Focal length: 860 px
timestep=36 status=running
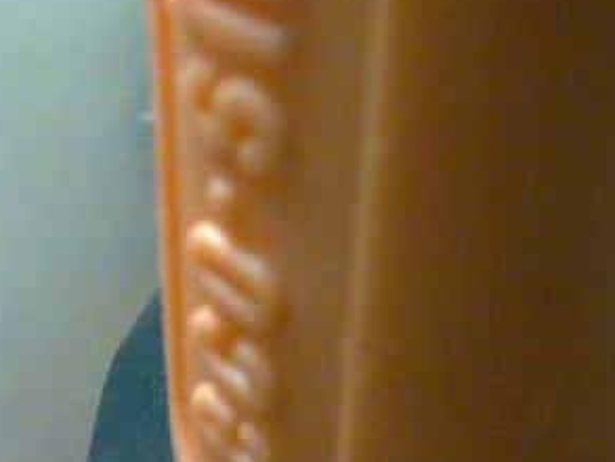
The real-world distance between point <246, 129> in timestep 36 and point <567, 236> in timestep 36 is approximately 0.021 meters.
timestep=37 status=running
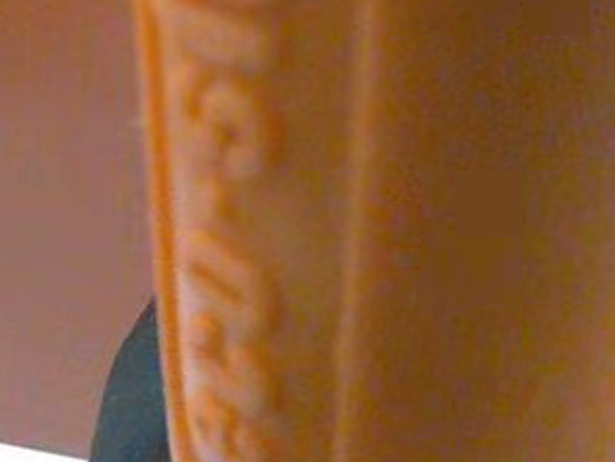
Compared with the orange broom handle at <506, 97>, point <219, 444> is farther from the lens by 0.020 meters.
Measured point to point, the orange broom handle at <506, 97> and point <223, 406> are 0.032 meters apart.
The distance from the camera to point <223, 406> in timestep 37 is 0.065 meters.
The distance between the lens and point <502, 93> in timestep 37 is 0.047 meters.
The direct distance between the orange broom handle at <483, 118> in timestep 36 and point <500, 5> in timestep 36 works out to 0.007 meters.
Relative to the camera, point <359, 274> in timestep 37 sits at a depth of 0.054 meters.
